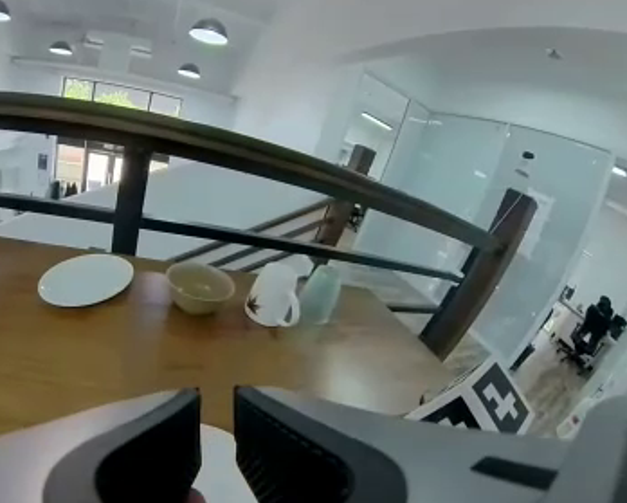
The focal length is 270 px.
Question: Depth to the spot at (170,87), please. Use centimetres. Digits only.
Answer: 424.5

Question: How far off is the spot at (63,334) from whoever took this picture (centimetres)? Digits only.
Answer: 23.3

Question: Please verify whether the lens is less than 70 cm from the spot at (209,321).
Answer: yep

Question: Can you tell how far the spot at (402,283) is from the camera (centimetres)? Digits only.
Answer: 395.9

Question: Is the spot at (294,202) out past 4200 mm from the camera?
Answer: nope

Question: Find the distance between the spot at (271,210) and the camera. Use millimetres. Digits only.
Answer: 2336

